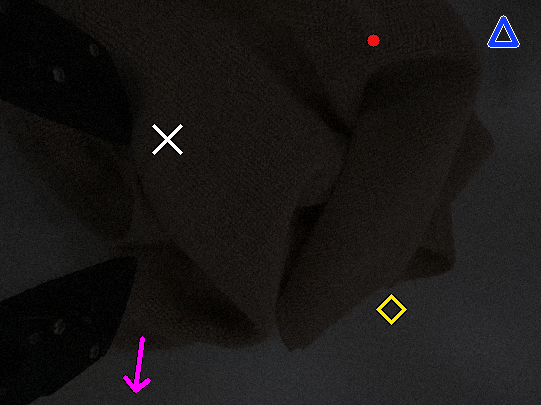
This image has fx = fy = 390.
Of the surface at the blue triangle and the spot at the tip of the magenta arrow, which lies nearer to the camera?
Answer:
spot at the tip of the magenta arrow
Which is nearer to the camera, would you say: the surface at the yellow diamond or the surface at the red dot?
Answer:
surface at the red dot
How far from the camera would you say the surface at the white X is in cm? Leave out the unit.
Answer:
16.3
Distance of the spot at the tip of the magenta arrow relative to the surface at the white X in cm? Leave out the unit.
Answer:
16.1
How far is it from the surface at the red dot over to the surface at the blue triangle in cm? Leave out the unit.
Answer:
24.4
